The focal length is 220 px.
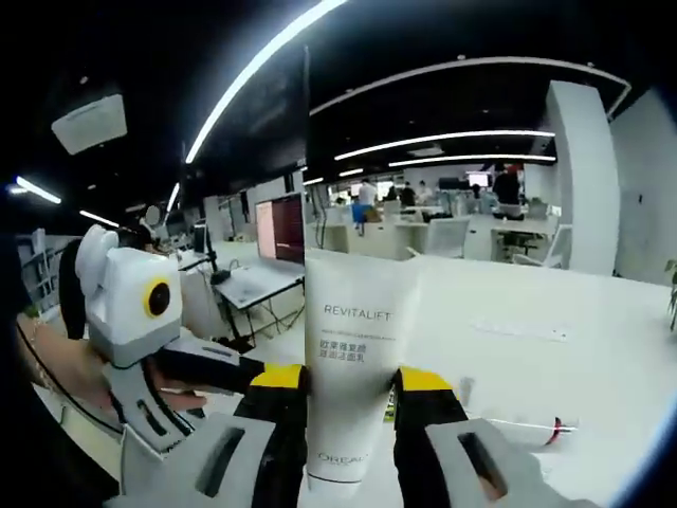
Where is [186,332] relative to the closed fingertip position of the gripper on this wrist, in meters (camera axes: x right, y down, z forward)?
(-0.157, 0.005, 0.022)

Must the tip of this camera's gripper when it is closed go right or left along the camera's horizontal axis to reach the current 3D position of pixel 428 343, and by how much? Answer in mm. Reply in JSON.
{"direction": "right", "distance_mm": 171}

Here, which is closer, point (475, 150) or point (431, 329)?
point (431, 329)

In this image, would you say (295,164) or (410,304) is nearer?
(410,304)

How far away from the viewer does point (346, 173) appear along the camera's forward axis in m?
5.210

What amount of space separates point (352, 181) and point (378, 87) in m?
2.878

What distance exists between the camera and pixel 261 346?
1.758ft

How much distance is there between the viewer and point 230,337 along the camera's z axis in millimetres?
1598

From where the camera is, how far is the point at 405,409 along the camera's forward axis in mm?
68

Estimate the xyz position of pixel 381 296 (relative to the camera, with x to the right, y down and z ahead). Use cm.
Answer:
(1.4, 1.6, 10.3)

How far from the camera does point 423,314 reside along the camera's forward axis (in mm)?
613

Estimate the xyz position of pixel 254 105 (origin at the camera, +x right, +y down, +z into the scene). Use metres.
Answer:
(-0.335, -0.544, 0.568)

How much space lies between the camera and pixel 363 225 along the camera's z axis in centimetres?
297.4

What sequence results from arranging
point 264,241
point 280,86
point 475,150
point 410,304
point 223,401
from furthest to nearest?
point 475,150 > point 264,241 > point 280,86 > point 223,401 > point 410,304

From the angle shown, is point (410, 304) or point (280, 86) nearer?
point (410, 304)

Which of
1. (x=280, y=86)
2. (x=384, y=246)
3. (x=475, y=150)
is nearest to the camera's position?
(x=280, y=86)

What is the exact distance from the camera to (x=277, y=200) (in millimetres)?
710

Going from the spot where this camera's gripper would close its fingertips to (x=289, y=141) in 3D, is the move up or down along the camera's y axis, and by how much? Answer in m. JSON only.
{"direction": "up", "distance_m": 0.363}

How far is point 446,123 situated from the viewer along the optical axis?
3407 millimetres

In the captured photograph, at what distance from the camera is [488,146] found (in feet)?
13.201

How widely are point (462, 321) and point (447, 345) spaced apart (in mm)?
119

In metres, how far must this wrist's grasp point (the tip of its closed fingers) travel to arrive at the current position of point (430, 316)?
0.522

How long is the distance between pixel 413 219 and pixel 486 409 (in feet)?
8.853

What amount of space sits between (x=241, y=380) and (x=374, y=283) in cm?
15.0

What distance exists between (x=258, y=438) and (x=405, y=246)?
2795mm

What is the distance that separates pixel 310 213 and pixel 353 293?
14.442ft

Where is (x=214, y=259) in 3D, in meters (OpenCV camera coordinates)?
(-0.925, -0.026, 1.294)
